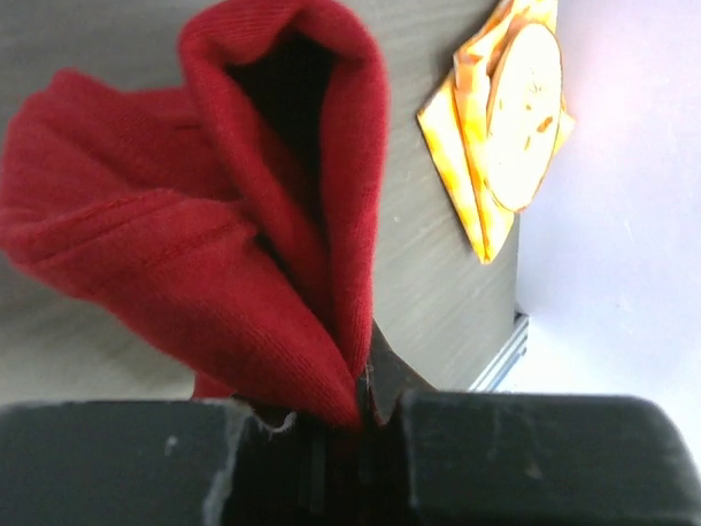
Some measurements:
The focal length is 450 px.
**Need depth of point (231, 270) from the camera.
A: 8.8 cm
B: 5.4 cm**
A

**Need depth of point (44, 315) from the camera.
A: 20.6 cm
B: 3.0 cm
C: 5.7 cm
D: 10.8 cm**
A

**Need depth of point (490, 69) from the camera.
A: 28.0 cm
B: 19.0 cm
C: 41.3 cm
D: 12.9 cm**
C

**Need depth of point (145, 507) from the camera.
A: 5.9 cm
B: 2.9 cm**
B

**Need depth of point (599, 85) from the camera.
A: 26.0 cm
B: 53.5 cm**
B

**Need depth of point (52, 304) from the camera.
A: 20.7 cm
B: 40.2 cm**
A

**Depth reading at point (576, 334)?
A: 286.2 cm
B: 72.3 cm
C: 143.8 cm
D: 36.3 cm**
B

